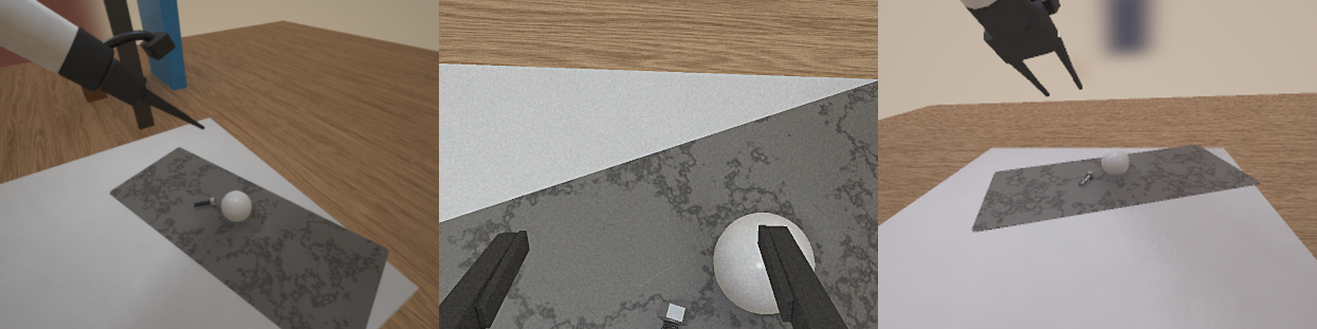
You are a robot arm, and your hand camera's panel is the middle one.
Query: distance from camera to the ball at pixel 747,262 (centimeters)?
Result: I'd say 29 centimeters.
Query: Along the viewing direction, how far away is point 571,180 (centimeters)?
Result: The camera is 36 centimeters from point 571,180.
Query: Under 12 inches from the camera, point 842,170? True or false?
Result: False.
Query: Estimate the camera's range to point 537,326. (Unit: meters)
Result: Roughly 0.31 meters.
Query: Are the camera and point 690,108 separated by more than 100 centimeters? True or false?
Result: False.
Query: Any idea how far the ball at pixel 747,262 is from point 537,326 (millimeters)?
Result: Close to 144 millimeters.
